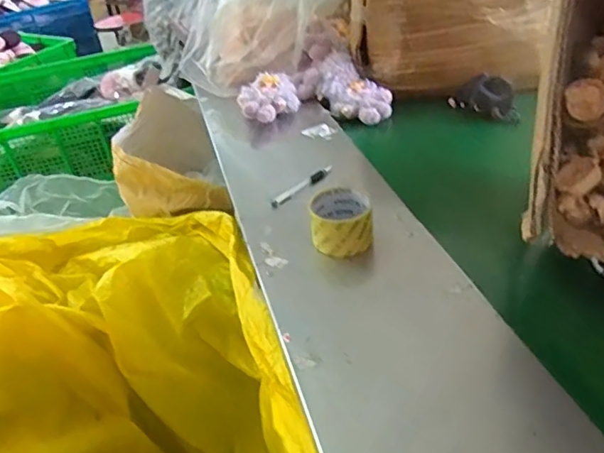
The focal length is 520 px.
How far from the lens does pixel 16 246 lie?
1008mm

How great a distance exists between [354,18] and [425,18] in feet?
0.467

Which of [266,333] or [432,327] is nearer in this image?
[432,327]

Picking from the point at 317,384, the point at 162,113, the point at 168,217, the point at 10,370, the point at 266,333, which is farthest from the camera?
the point at 162,113

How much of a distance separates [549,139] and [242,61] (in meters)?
0.746

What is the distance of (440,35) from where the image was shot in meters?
1.028

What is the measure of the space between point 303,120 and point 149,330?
0.517m

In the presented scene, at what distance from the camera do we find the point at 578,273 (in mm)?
693

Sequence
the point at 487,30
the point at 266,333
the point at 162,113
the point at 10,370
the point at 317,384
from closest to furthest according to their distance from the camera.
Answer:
the point at 317,384
the point at 266,333
the point at 10,370
the point at 487,30
the point at 162,113

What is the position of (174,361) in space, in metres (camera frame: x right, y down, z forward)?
(-0.209, 0.221, 0.859)

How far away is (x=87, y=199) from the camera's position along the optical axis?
51.68 inches

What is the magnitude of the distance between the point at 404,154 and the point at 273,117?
0.878 feet

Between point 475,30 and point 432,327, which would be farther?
point 475,30

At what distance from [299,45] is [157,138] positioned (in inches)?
24.79

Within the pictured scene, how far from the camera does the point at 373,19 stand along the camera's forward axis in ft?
3.387

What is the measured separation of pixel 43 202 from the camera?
1.216 m

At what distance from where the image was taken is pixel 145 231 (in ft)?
3.531

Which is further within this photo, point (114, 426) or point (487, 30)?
point (487, 30)

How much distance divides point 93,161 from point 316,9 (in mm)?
1071

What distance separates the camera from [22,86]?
7.065 feet

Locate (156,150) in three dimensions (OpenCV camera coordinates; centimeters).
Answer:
(-43.4, -22.8, 156.7)

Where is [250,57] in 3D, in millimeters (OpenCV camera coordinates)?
(-110, -363, 1122)

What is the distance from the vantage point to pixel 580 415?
1.559 feet
